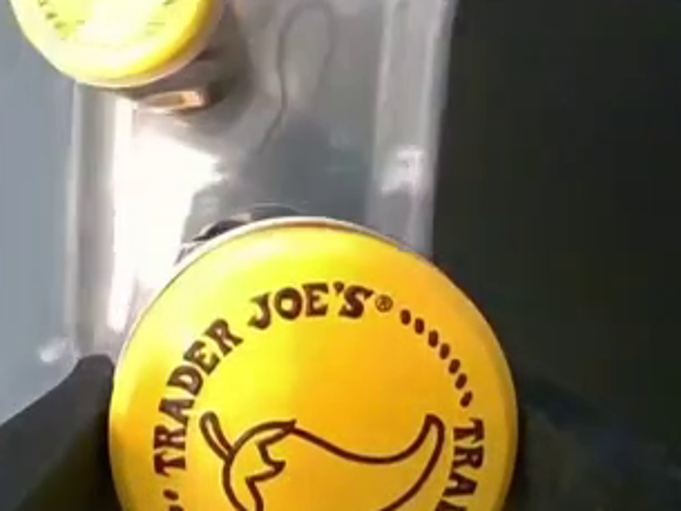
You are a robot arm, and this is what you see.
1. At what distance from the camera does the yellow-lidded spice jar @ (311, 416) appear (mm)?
80
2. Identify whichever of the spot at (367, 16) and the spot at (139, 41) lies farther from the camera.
spot at (367, 16)
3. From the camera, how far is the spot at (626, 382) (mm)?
302
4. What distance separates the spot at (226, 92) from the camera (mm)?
266
